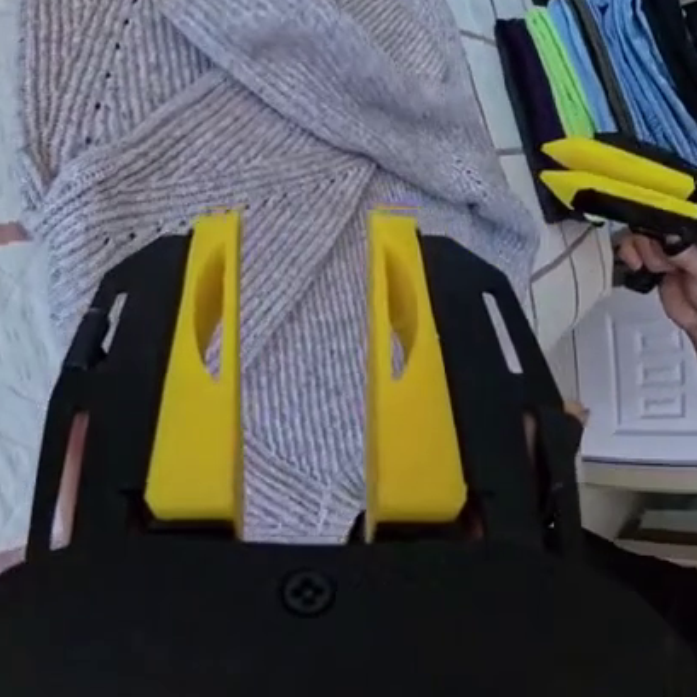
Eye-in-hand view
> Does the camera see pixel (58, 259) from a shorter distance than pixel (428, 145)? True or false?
True.
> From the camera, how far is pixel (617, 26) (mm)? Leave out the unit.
617
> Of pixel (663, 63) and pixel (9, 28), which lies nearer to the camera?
pixel (9, 28)
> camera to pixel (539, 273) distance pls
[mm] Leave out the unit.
784
